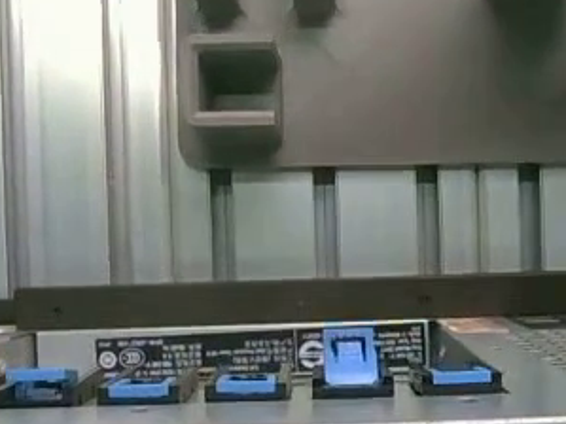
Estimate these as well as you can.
camera distance difference the point at (29, 260) vs the point at (563, 406) (centimetres) = 17
distance camera to the point at (245, 353) (centimetres) = 27
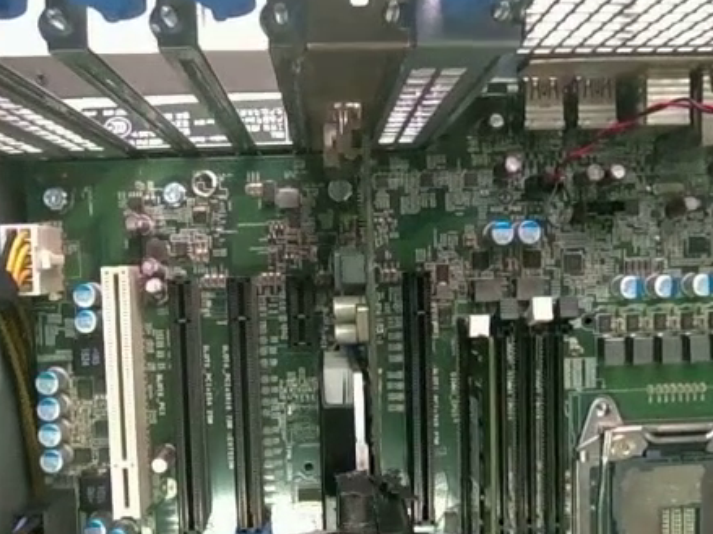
distance camera to the point at (96, 205) (centimetres) = 22
